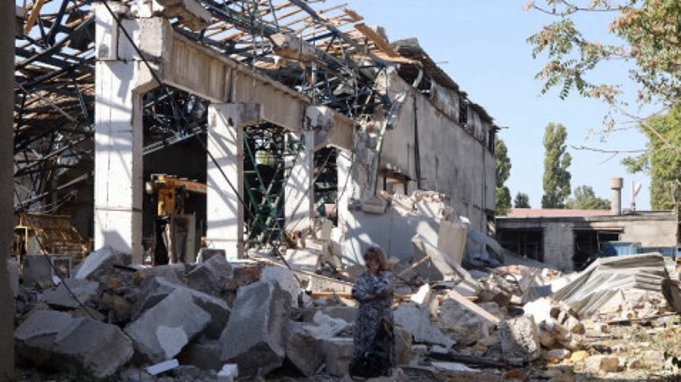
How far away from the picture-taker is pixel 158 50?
14.2 m

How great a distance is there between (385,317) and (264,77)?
1181 centimetres

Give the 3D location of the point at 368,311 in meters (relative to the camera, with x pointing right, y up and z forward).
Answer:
(0.28, -1.21, 9.11)

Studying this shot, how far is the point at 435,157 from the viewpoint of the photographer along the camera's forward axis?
34.0 metres

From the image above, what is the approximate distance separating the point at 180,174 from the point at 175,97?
25.0 ft

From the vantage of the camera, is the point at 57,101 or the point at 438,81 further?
the point at 438,81

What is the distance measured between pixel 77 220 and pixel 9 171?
23.2 meters

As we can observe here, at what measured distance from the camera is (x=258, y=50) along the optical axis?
74.7ft

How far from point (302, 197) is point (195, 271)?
35.6 ft

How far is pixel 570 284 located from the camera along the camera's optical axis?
2063 centimetres

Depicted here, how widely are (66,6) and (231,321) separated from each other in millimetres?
7610

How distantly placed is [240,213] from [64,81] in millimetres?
5936

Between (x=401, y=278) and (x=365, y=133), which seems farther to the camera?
(x=365, y=133)

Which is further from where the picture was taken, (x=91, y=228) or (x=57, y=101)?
(x=91, y=228)

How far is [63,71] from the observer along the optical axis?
62.0 feet

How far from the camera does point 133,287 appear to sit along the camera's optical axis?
1200cm

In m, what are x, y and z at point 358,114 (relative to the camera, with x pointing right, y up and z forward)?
(0.54, 2.33, 27.75)

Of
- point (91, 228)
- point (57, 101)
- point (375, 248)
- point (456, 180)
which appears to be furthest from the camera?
point (456, 180)

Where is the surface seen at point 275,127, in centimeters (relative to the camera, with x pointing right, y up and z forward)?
(-214, 209, 2979)

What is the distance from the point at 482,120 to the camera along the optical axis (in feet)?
150

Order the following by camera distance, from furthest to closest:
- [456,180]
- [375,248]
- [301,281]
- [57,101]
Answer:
[456,180], [57,101], [301,281], [375,248]

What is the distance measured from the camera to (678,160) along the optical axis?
2691 cm

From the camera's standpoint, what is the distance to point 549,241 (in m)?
47.4
